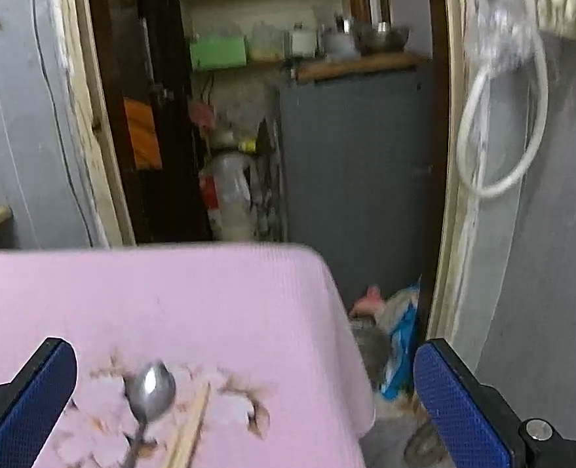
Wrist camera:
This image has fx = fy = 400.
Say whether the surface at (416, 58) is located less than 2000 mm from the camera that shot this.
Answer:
yes
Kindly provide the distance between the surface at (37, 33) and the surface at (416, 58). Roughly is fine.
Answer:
Roughly 957 mm in a straight line.
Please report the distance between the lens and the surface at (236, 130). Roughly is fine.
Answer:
It's about 1952 mm away.
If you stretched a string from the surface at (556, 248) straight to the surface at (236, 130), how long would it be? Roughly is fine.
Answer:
Roughly 1629 mm.
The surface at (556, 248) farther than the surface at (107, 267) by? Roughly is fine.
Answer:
Depth difference is 153 mm.
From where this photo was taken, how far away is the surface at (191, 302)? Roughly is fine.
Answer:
It's roughly 406 mm from the lens.
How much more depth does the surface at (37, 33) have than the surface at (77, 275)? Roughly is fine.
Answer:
Roughly 133 mm.
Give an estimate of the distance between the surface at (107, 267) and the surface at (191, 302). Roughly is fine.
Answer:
Looks like 127 mm.
